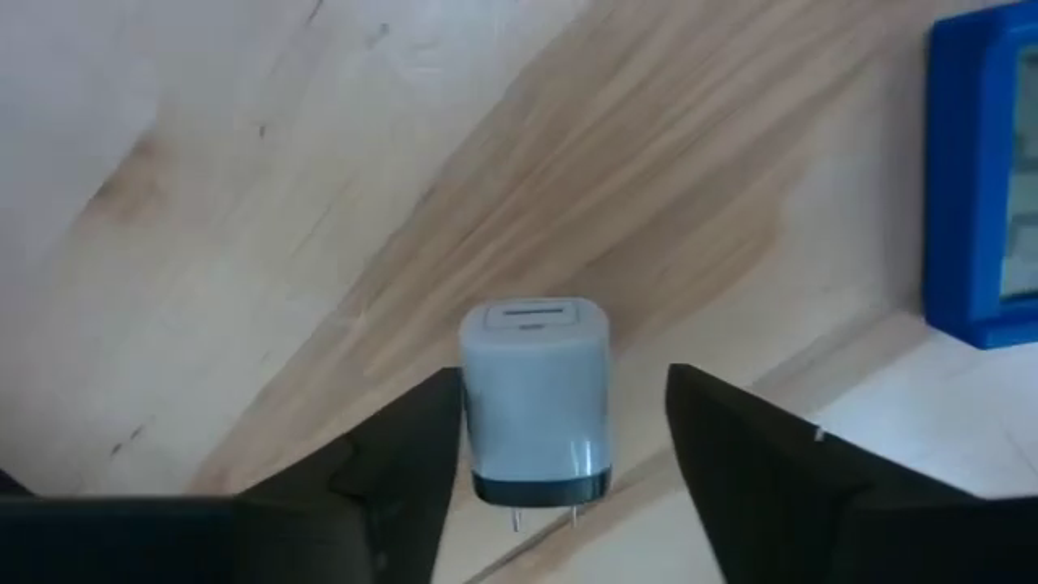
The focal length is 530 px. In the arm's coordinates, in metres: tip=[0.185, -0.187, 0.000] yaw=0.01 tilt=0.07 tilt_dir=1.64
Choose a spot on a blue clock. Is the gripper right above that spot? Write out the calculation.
Blue clock: at (982, 91)
Going straight down, the gripper lands at: (570, 389)
Error right in the picture: about 0.072 m
Error up in the picture: about 0.057 m
Picture right, in the arm's axes = (cos(yaw), sin(yaw)) = (cos(0.01), sin(0.01)) = (1.000, 0.010)
Picture up, in the arm's axes = (-sin(yaw), cos(yaw)) = (-0.010, 1.000)
Move = error right * picture right + error up * picture up = 0.072 * (1.000, 0.010) + 0.057 * (-0.010, 1.000) = (0.071, 0.058) m
New position = tip + move = (0.185, -0.187) + (0.071, 0.058) = (0.256, -0.129) m
Length of the move = sqrt(0.071^2 + 0.058^2) = 0.092 m
Lined up (within 0.02 m)? 0.092 >= 0.02, so no
